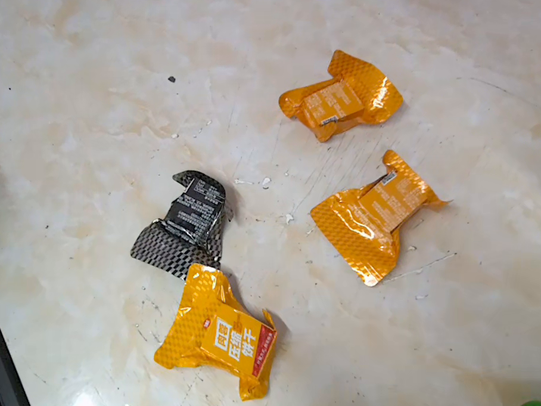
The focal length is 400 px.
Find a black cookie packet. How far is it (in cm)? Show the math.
Pixel: (180, 241)
Edge pixels: (169, 272), (211, 178)
Size in the image = √((211 − 169)² + (272 − 178)²) = 103 px
True size ≈ 7.3 cm
Depth = focal length × true size / size in the image = 400 × 7.3 / 103 = 28.3 cm
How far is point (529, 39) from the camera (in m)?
0.361
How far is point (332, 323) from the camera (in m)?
0.278
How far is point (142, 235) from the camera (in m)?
0.301
